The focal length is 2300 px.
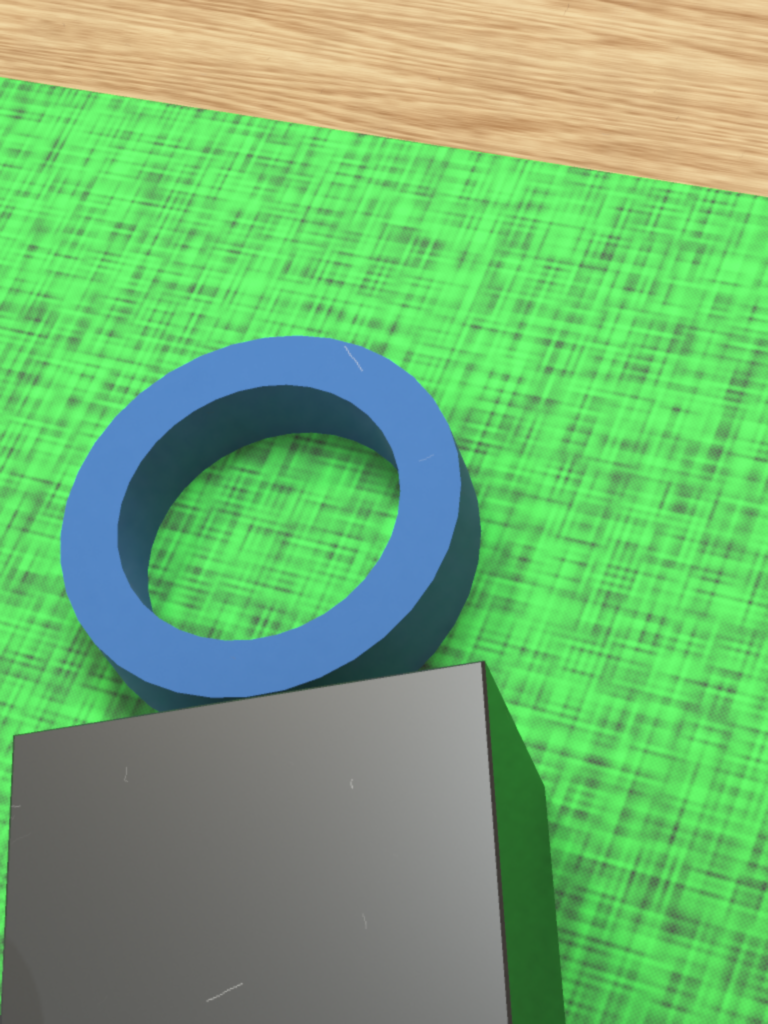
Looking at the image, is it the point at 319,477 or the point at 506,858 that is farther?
the point at 319,477

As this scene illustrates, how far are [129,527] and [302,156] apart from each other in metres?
0.138

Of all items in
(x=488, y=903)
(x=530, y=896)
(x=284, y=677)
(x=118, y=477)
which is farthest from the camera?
(x=118, y=477)

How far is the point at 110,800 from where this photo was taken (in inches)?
19.91

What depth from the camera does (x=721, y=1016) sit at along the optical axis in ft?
1.703

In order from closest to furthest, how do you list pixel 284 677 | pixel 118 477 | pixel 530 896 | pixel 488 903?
1. pixel 488 903
2. pixel 530 896
3. pixel 284 677
4. pixel 118 477

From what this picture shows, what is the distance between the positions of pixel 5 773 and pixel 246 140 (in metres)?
0.209

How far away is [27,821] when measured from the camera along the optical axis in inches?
20.01

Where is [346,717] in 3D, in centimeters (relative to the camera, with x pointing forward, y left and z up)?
(50.1, 0.8, -4.5)

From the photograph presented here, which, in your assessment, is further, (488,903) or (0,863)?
(0,863)

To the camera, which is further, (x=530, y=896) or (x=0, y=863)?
(x=0, y=863)

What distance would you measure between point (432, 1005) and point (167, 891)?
0.065m

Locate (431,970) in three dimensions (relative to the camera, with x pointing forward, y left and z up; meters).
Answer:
(0.467, -0.010, -0.093)

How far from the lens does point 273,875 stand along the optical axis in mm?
487

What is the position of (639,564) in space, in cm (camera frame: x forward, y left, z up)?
(58.3, -6.5, -1.3)

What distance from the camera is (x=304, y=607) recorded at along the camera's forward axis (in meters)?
0.602

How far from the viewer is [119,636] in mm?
583

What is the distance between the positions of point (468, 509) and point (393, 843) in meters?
0.126

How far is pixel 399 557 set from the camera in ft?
1.882

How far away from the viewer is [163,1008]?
478 millimetres

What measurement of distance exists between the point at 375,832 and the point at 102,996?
67 mm

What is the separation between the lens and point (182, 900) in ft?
1.604

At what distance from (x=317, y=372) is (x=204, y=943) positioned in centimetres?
18.0
